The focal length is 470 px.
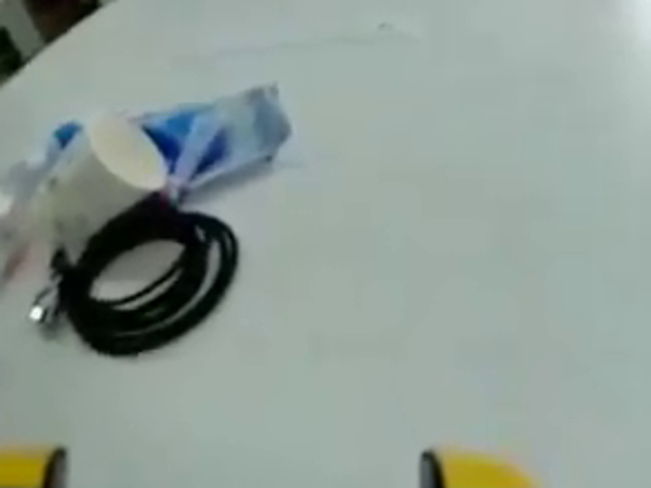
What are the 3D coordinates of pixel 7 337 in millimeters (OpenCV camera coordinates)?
(-210, 64, 255)

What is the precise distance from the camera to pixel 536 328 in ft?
0.690

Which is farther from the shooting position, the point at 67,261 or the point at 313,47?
the point at 313,47

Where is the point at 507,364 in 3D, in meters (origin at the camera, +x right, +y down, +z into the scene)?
(0.086, 0.054, 0.201)

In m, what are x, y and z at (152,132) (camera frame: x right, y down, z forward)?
(-0.126, -0.084, 0.323)

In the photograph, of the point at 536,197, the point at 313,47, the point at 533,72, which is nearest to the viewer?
the point at 536,197

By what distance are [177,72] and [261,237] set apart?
1.070 feet

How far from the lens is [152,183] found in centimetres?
27.2

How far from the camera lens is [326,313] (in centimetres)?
23.7

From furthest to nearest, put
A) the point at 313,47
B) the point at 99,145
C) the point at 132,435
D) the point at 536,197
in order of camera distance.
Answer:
the point at 313,47 → the point at 536,197 → the point at 99,145 → the point at 132,435

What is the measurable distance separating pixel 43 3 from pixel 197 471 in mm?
3840

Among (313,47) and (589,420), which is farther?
(313,47)

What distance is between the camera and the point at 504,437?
0.177 meters

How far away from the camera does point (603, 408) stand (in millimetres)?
175

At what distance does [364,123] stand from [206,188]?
0.130 m

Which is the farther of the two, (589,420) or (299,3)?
(299,3)

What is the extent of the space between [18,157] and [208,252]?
1.142 ft

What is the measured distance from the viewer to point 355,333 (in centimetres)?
22.7

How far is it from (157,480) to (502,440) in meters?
0.154

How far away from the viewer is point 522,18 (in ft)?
1.512

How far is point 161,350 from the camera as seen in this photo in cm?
23.5

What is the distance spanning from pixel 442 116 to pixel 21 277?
34.4 centimetres

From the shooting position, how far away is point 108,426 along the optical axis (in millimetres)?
205
